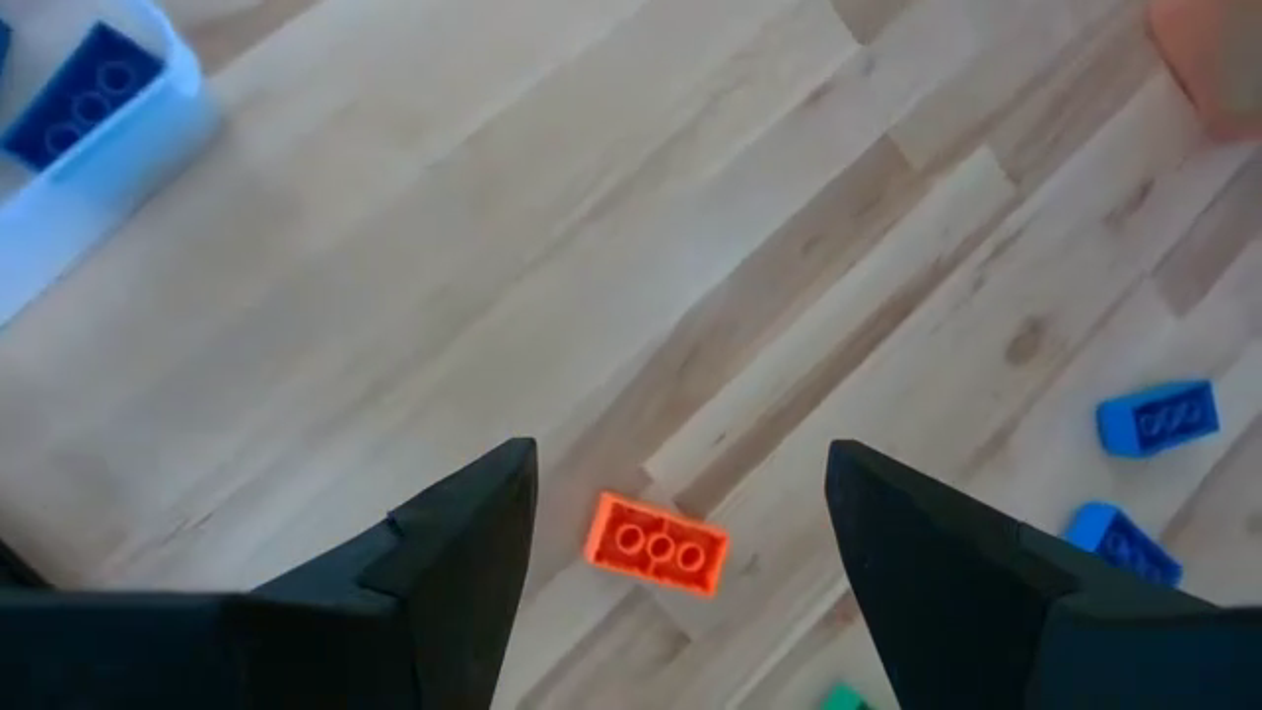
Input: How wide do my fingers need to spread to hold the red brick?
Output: roughly 3.7 cm
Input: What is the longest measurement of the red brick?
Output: roughly 7.0 cm
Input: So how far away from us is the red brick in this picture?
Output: roughly 31.6 cm
